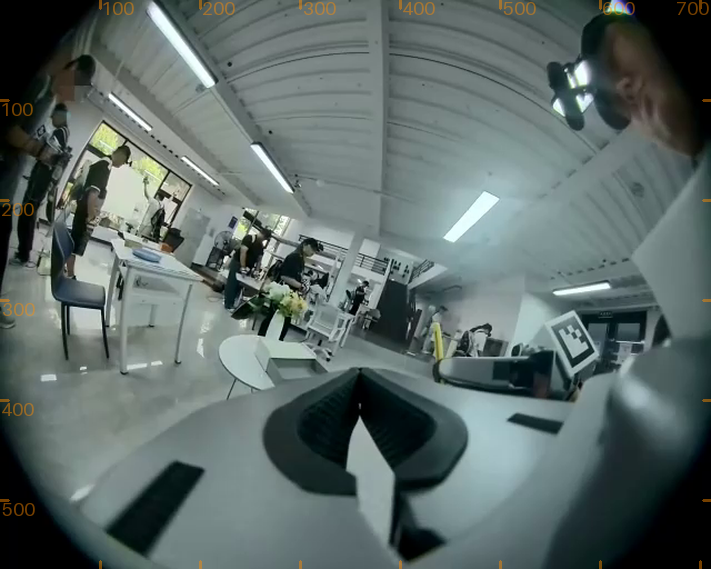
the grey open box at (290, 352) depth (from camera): 0.7 m
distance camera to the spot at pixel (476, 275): 3.9 m
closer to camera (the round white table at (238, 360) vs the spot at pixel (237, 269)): the round white table at (238, 360)
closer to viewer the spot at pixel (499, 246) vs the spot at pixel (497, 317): the spot at pixel (499, 246)
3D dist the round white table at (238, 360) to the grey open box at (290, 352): 0.2 m
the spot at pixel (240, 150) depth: 2.3 m
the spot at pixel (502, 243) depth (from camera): 2.4 m
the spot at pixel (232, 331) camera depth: 2.1 m
